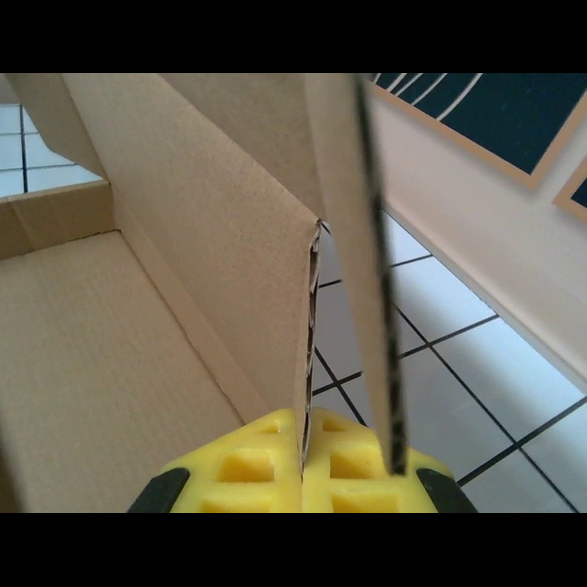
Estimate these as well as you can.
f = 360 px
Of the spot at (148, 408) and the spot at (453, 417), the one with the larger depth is the spot at (453, 417).
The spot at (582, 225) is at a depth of 0.315 m.
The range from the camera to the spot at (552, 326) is 0.351 m.
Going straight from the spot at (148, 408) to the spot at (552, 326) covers 0.370 m.
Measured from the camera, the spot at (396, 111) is 0.469 m away.
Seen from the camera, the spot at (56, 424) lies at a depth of 0.225 m.
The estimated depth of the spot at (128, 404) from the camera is 0.237 m.
